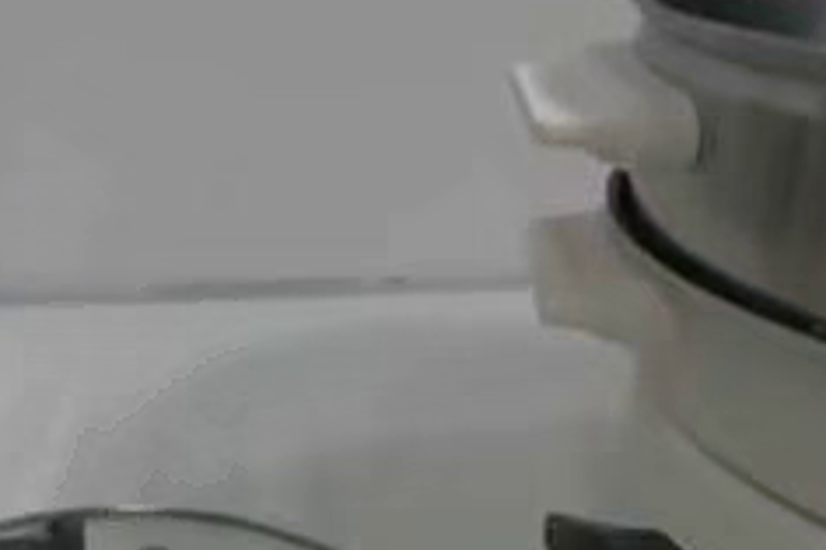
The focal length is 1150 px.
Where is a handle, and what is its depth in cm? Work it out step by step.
Pixel: (593, 99)
Endpoints: (519, 106), (691, 106)
Size in pixels = 691 - 519 = 172 px
True size ~ 4.8 cm
Depth = focal length * true size / size in pixels = 1150 * 4.8 / 172 = 32.1 cm
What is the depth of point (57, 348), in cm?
64.8
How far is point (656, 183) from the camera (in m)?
0.34
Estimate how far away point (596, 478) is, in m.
0.50
